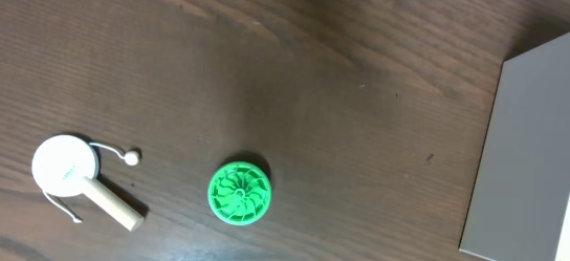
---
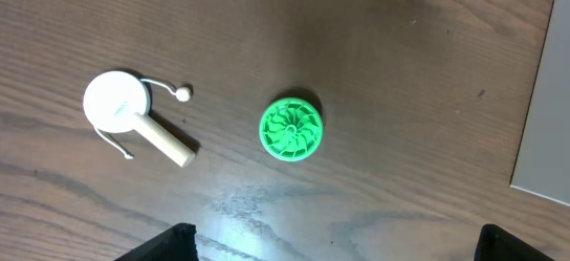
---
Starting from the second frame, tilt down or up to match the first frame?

up

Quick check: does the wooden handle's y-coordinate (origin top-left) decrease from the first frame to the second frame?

yes

